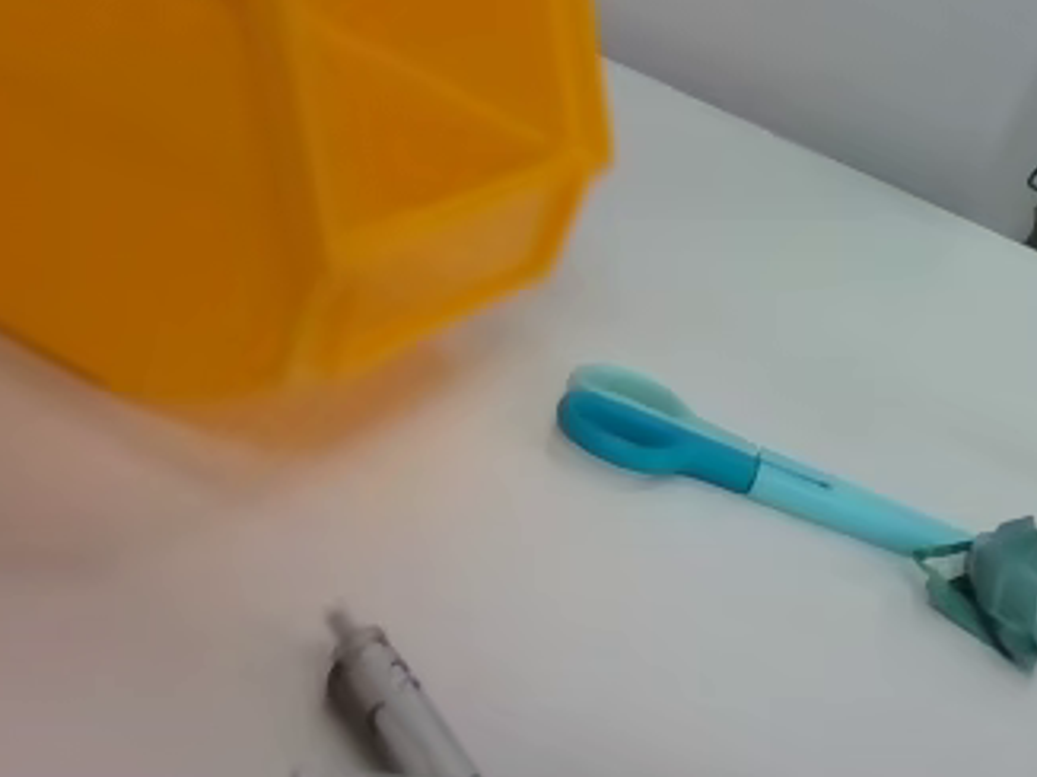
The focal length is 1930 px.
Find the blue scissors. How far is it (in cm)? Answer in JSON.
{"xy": [615, 412], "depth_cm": 49.4}
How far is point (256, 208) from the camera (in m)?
0.396
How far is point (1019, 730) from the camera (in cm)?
45.0
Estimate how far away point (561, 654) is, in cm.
40.5
